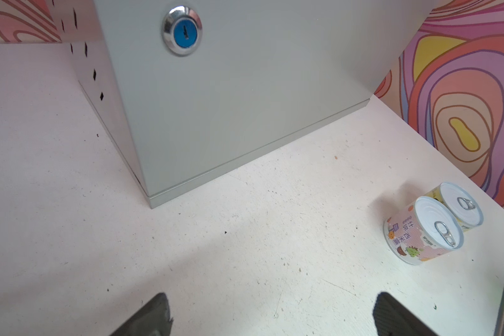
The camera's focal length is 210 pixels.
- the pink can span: 10 cm.
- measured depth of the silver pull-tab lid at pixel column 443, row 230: 28 cm.
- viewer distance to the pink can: 28 cm.
